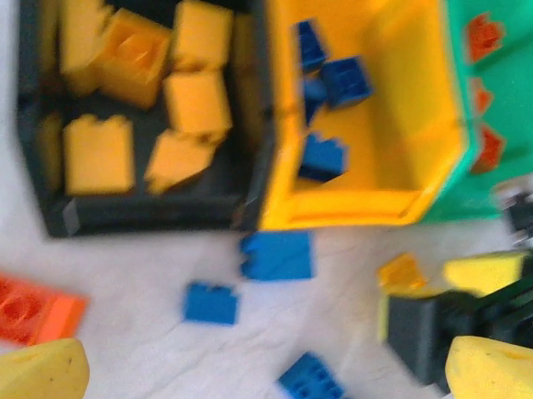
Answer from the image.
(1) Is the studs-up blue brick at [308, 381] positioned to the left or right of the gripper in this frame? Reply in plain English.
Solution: In this image, the studs-up blue brick at [308, 381] sits on the gripper's right.
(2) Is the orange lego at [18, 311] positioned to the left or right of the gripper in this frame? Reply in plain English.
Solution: In this image, the orange lego at [18, 311] sits on the gripper's left.
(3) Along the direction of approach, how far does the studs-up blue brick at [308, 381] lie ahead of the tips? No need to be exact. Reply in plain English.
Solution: Ignoring sideways offset, the studs-up blue brick at [308, 381] is ahead of the fingertips along the approach axis by 0.10 metres.
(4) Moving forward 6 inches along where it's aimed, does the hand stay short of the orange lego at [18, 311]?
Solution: Nope.
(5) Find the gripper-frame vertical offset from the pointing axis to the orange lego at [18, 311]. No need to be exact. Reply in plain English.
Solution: The up/down move of the end effector in its own frame that lines it up with the orange lego at [18, 311] is 0.05 metres down.
